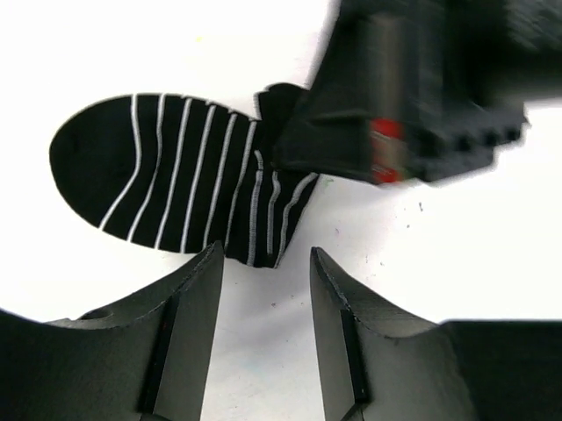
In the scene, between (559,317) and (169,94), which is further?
(559,317)

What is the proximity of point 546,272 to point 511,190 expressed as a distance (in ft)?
0.235

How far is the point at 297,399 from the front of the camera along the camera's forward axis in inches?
8.15

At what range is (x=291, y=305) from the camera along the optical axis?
20.5cm

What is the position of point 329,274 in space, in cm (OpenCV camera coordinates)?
(1.6, 1.9, 10.7)

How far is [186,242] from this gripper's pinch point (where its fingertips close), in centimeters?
5.5

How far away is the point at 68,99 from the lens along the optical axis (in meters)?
0.171

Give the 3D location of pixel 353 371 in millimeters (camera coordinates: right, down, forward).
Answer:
(13, 28, 60)

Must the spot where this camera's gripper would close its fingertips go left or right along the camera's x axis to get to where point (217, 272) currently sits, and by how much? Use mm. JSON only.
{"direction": "left", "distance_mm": 18}

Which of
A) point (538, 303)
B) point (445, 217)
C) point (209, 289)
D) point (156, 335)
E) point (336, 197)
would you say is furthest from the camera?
point (538, 303)

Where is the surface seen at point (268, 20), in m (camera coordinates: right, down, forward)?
(-0.007, -0.112, 0.199)

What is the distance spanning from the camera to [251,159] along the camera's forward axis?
191 millimetres

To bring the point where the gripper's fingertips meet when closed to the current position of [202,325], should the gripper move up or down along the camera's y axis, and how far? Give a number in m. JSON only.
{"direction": "down", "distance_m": 0.019}

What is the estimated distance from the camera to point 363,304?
0.084 m

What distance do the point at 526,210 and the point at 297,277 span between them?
0.606 ft

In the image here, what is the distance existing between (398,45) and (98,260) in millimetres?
166

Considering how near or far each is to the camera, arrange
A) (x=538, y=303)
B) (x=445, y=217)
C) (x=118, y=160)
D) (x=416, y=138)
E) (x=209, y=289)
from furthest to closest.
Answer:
(x=538, y=303) → (x=445, y=217) → (x=118, y=160) → (x=209, y=289) → (x=416, y=138)

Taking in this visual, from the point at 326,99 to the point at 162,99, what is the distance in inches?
3.44

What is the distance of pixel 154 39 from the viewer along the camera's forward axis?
0.182 meters

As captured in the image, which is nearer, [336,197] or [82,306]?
[82,306]

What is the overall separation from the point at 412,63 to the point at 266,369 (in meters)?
0.178

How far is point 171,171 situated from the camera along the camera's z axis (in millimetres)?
180

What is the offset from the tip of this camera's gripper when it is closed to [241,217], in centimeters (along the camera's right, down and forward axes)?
(-1.5, -1.5, 4.0)

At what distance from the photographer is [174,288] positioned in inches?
3.66

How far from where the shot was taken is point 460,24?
8.9cm

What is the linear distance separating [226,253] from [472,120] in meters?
0.134

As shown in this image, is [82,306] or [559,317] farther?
[559,317]
